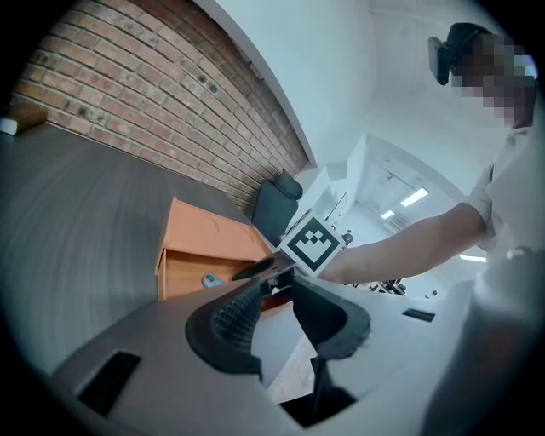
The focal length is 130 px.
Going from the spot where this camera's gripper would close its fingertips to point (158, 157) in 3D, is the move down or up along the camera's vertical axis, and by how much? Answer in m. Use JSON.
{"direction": "up", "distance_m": 0.316}

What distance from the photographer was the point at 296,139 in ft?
3.147

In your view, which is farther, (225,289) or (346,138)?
(346,138)

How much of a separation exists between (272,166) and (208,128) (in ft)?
1.823

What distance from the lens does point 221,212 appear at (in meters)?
0.529

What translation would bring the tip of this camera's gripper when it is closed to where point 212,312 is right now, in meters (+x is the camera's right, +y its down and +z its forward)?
(-0.037, -0.007, -0.060)

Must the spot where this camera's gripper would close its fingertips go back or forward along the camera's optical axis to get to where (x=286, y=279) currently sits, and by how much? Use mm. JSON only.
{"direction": "forward", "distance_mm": 63}

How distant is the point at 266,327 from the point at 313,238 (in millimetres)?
211

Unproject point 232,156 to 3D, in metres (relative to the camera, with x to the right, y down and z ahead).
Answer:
(-0.239, -0.351, 0.703)

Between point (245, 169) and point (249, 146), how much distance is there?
15.9 centimetres

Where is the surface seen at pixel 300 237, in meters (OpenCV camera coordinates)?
(0.033, 0.027, 0.158)

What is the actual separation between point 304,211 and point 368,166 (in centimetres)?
281.8

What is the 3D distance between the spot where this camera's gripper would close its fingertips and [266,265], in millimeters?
123

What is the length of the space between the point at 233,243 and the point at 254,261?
5.7cm

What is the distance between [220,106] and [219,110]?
23mm

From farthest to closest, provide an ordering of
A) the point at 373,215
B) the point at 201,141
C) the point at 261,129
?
1. the point at 373,215
2. the point at 261,129
3. the point at 201,141

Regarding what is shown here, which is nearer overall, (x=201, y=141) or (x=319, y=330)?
(x=319, y=330)

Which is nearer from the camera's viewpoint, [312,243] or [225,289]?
[225,289]

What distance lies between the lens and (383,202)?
376.0 cm

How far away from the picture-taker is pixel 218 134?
571 millimetres

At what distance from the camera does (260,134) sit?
73.1 centimetres

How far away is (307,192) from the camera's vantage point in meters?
1.229

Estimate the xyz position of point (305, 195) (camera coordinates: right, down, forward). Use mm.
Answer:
(312, -198, 1235)

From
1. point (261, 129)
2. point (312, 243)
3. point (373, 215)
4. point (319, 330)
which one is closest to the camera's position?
point (319, 330)

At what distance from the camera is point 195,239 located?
19.5 centimetres

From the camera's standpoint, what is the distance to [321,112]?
2.529 feet

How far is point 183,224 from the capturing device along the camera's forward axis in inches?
7.90
